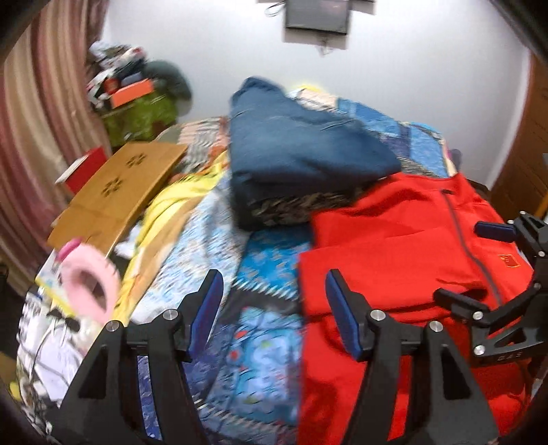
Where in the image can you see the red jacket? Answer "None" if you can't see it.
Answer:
394,260
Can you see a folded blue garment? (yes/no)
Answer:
yes
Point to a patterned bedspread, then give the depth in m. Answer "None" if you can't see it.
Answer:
267,359, 0.22 m
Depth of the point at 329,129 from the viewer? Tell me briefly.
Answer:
Roughly 0.33 m from the viewpoint.
